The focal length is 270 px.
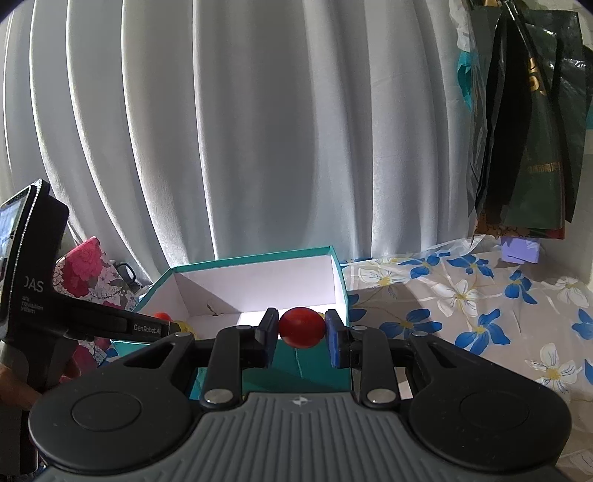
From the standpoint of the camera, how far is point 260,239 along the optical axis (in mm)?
586

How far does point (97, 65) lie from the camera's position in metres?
0.382

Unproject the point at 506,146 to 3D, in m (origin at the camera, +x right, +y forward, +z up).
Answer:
(0.285, 0.283, 0.142)

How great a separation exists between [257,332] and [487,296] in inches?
17.75

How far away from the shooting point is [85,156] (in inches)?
18.17

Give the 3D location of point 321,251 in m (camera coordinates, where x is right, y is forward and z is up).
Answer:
(0.034, 0.431, -0.003)

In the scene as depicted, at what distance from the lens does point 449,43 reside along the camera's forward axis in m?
0.373

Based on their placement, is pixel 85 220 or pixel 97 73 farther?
pixel 85 220

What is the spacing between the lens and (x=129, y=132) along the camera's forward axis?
450mm

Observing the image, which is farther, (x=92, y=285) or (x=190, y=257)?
(x=190, y=257)

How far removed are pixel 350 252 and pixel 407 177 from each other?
0.207m

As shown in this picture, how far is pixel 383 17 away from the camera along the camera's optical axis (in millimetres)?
371

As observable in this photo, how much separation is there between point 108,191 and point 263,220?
0.369 m

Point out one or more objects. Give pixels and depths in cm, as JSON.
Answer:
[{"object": "small lilac box", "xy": [519, 250], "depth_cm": 35.3}, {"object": "flowered tablecloth", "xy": [463, 315], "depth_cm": 37.2}]

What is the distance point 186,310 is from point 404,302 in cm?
39.4

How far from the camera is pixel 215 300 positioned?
47.6 cm

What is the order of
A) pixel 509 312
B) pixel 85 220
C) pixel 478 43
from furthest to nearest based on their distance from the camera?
pixel 85 220 → pixel 509 312 → pixel 478 43

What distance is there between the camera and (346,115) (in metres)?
0.475
